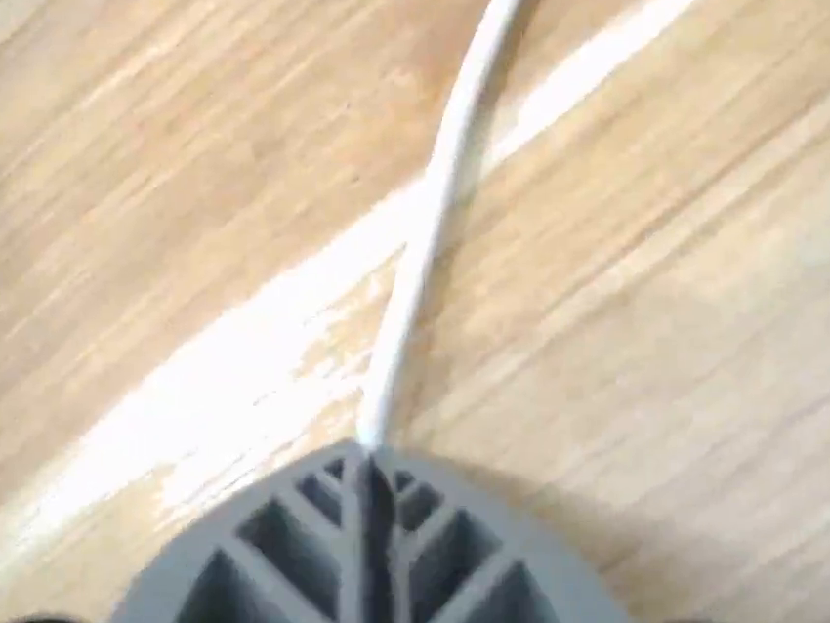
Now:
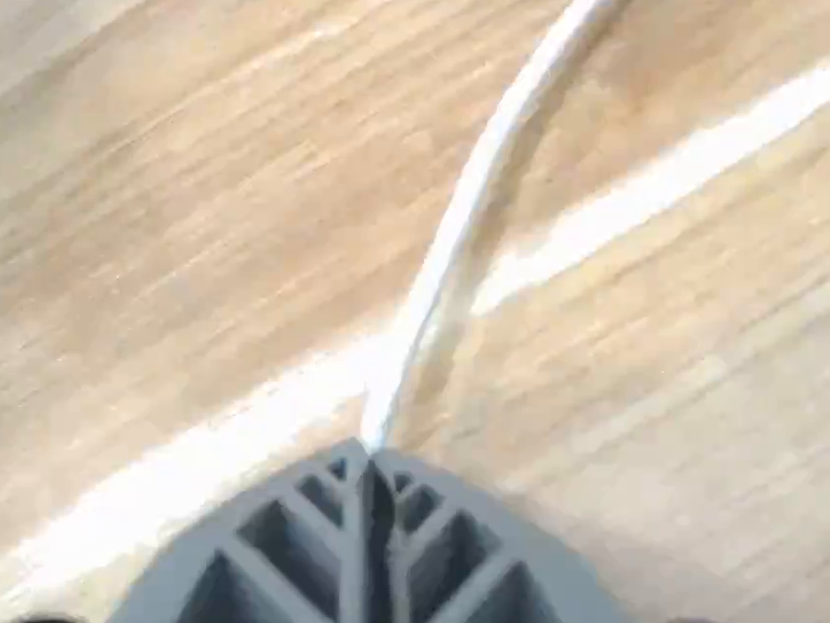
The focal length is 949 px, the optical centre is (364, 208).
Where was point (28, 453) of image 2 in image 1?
out of view
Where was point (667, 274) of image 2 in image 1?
[462, 269]
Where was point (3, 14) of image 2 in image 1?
out of view
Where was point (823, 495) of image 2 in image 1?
[610, 492]
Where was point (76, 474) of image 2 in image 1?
out of view
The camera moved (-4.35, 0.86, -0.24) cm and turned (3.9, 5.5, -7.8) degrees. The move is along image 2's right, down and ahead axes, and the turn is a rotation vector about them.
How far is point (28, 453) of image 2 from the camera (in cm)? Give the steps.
In image 1: out of view, so can't triangulate
Estimated depth: about 15.2 cm
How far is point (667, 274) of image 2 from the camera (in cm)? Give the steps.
In image 1: (462, 269)
Lens distortion: small
Without the rotation = (462, 269) rotated by (-3.9, -5.5, 7.8) degrees = (358, 340)
Shift in x = 358 - 667 = -309 px
Pixels from centre = 358 - 364 = -6 px
Depth = (focal length * move right - pixels from centre * move ahead) / shift = (949 * (-4.35) - (-6) * (-0.24)) / (-309) = (-4128.15 - 1.44) / (-309) = -4129.59 / (-309) = 13.4 cm
